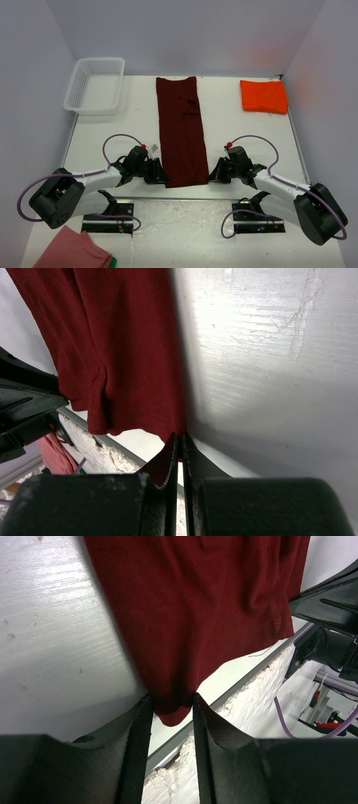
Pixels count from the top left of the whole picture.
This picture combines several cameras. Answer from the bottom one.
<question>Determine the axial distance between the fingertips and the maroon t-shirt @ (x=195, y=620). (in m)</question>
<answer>0.034 m.</answer>
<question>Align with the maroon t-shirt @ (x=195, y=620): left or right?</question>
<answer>Right.</answer>
